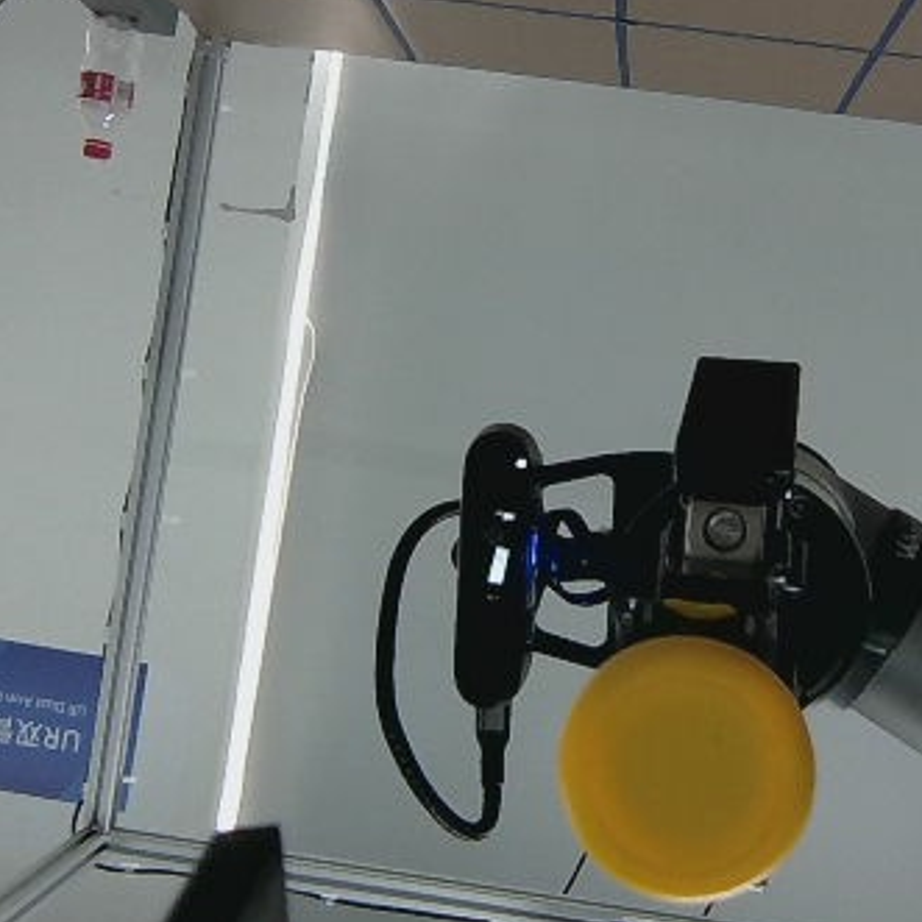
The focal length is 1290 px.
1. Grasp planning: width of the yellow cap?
roughly 0.040 m
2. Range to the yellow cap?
roughly 0.204 m
